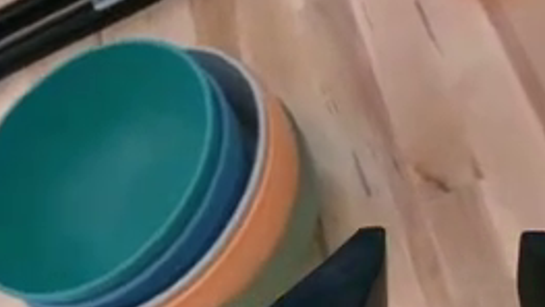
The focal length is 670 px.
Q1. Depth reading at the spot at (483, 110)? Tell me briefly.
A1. Approximately 41.5 centimeters.

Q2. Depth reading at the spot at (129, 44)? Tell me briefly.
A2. Approximately 40.0 centimeters.

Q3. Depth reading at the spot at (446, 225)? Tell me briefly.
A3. Approximately 39.0 centimeters.

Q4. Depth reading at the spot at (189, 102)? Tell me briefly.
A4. Approximately 38.5 centimeters.

